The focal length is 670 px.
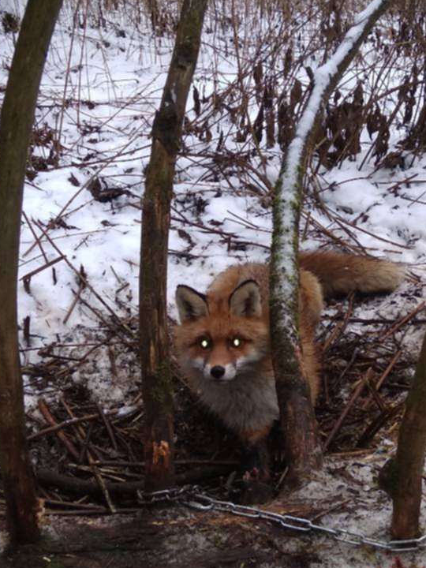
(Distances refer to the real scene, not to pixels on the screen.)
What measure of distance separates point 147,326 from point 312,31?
4.84 meters

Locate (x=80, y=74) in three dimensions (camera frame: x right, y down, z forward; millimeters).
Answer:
(-1342, -2129, 6837)

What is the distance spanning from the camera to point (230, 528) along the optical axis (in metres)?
2.14

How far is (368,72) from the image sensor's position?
19.3ft

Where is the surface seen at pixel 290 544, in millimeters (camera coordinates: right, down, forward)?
(238, 790, 2037)

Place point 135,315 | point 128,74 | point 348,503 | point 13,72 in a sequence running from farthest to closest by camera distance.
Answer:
point 128,74, point 135,315, point 348,503, point 13,72

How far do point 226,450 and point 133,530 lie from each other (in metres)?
1.10

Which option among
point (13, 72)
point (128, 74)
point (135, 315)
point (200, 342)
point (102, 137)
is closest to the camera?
point (13, 72)

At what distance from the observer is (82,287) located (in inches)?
153

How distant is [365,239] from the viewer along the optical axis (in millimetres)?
4574

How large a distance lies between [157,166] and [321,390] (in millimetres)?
1528

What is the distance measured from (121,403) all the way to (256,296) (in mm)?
818

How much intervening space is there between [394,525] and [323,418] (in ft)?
3.69

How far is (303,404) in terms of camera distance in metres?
2.67

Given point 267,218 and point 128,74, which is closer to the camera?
point 267,218

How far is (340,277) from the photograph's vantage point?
3952 millimetres

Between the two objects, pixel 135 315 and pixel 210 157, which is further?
pixel 210 157

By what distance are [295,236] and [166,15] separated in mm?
6680

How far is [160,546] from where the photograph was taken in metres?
2.10

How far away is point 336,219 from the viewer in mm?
4709

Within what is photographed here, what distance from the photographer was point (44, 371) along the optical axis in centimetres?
333

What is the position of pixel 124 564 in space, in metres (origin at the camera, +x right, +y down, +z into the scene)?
(-0.26, 0.83, 2.03)

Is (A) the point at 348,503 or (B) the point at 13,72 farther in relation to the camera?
(A) the point at 348,503
